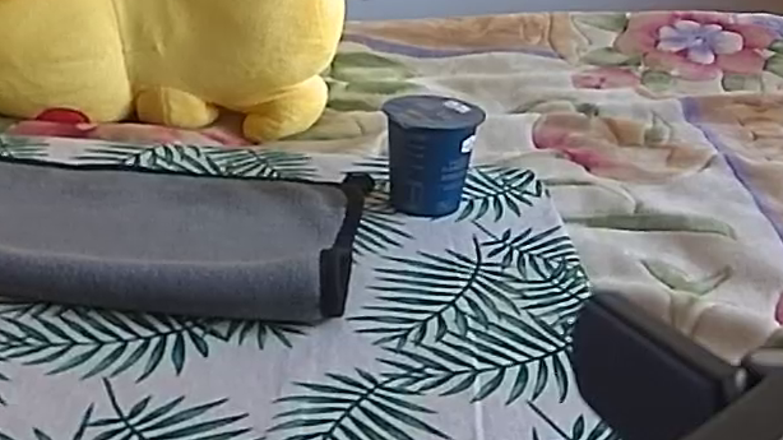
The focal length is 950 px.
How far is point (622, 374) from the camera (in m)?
0.108
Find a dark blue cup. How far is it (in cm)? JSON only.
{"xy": [427, 126], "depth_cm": 58.5}
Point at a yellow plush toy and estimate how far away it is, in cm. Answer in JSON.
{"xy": [172, 0], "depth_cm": 79.9}
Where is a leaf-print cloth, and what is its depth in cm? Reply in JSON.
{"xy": [427, 421], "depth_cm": 39.3}
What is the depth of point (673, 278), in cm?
56.0
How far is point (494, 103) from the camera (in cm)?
87.2
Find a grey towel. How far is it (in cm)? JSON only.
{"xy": [95, 236], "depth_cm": 53.3}
